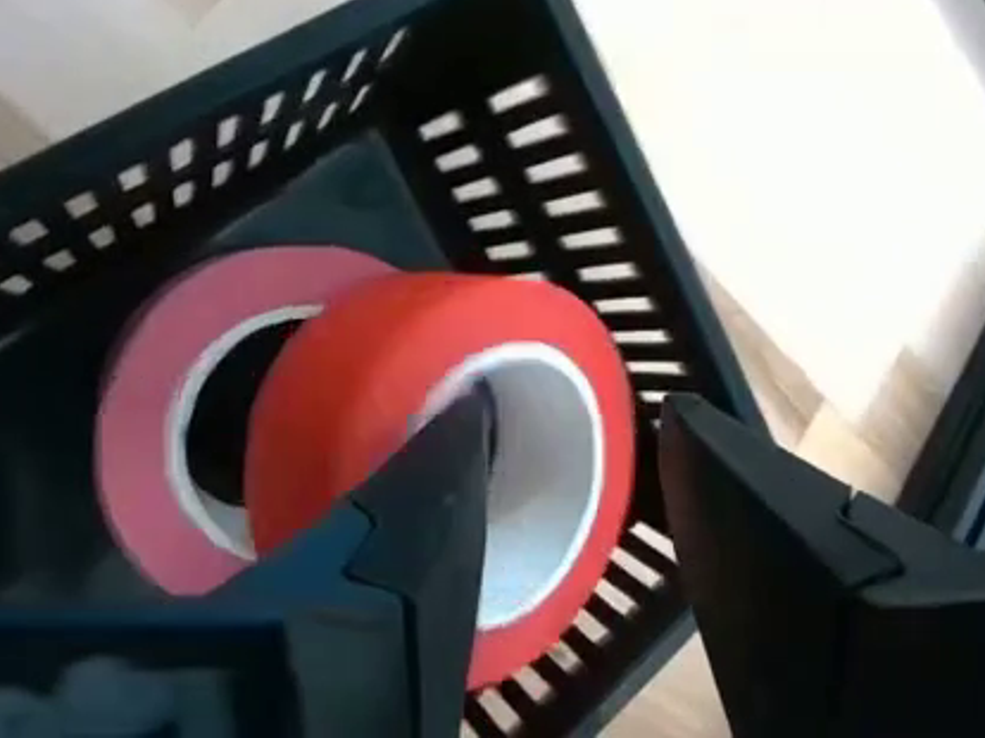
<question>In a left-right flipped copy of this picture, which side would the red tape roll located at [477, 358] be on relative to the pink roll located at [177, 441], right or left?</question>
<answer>left</answer>
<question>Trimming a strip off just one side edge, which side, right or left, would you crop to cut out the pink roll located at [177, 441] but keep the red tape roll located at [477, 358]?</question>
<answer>left</answer>
